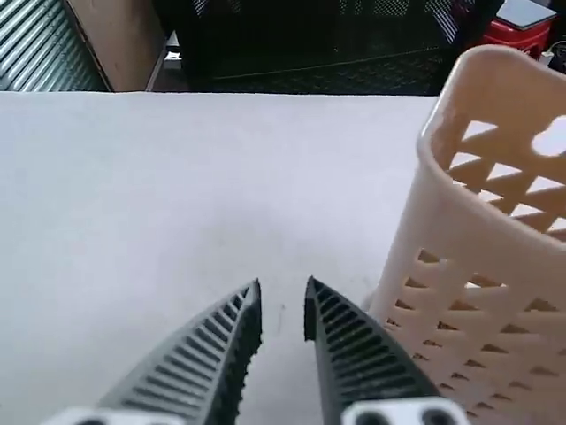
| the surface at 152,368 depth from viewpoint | 9 cm |
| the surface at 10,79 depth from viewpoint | 80 cm |
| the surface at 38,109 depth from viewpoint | 36 cm |
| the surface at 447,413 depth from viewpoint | 7 cm |
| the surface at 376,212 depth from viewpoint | 30 cm |
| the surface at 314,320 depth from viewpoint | 12 cm |
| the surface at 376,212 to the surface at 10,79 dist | 84 cm |
